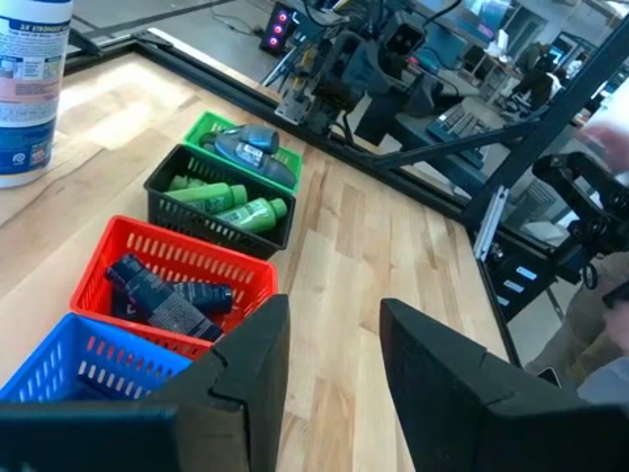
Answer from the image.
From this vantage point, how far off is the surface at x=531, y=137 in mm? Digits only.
698

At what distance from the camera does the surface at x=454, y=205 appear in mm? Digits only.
772

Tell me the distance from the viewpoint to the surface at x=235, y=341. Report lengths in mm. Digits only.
77

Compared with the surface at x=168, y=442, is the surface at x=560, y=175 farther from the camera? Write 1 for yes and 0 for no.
1

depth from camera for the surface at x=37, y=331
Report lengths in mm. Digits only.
286

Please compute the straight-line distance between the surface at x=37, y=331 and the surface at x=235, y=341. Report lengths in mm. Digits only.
279

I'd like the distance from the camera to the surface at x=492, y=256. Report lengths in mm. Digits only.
822

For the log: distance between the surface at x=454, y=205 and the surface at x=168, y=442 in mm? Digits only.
786

